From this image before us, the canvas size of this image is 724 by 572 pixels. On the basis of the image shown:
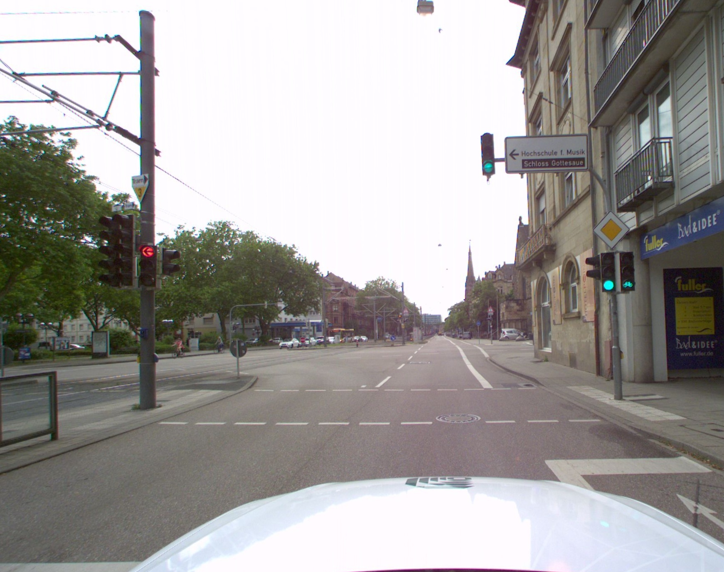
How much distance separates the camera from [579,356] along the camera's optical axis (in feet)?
40.9

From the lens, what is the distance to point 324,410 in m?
7.83

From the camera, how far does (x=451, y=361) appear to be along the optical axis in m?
21.0

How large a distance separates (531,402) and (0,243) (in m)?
41.1

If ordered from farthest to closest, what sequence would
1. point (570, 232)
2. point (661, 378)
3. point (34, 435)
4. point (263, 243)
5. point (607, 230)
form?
point (263, 243)
point (570, 232)
point (661, 378)
point (607, 230)
point (34, 435)

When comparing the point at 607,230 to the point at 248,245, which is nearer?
the point at 607,230

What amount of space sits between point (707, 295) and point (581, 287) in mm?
3587

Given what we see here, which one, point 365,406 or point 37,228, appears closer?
point 365,406

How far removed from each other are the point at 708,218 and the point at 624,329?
12.2 feet

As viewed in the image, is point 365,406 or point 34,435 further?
point 365,406

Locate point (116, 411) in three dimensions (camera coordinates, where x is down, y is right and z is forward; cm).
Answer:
(242, -459, 851)

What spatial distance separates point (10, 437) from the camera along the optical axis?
5.85m

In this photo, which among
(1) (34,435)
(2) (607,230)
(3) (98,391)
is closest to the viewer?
(1) (34,435)

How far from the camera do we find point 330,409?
7829mm

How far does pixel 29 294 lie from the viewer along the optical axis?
64.5 metres

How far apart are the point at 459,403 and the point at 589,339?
6.31 metres

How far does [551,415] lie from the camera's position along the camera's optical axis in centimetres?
634

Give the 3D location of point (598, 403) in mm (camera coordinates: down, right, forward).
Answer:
(2292, 4682, 7143)

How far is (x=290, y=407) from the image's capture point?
8.31 m

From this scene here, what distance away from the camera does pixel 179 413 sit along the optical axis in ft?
26.1

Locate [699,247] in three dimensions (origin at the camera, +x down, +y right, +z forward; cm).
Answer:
(-107, 889, 938)

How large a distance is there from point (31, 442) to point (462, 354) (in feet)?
72.1

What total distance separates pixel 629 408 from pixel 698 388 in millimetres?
3032
